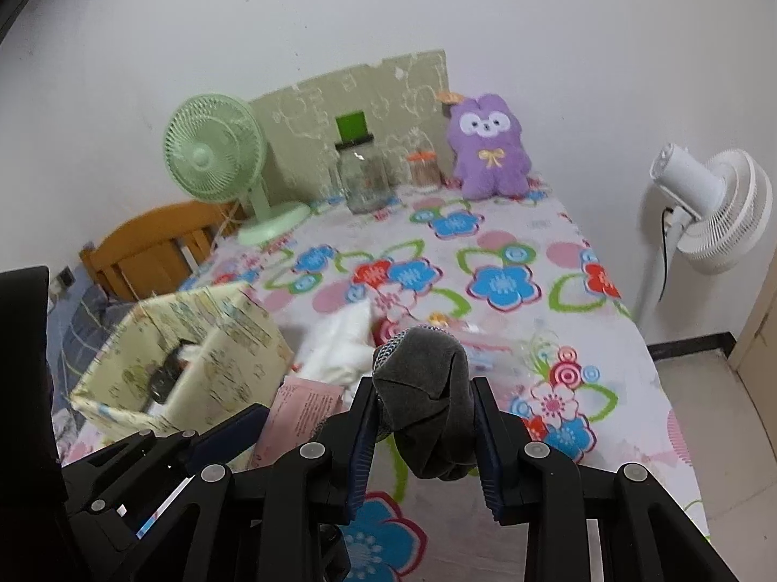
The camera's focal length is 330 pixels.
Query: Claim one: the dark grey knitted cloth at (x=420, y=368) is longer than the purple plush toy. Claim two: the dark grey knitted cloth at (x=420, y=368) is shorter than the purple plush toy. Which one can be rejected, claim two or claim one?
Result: claim one
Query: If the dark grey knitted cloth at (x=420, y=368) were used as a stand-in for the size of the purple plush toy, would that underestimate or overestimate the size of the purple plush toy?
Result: underestimate
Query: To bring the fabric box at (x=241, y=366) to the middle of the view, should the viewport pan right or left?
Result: left
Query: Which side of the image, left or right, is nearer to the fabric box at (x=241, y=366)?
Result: left
